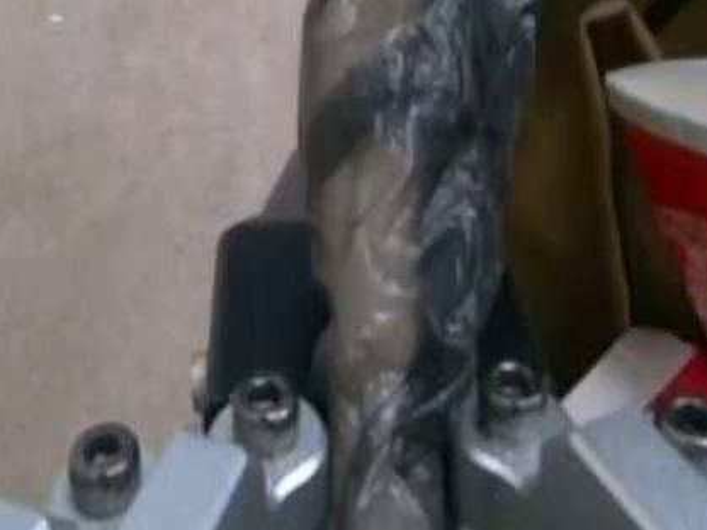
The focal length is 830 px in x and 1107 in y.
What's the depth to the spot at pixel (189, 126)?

65.9 centimetres

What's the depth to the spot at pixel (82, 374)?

56.2 centimetres

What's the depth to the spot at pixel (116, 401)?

55.5 centimetres

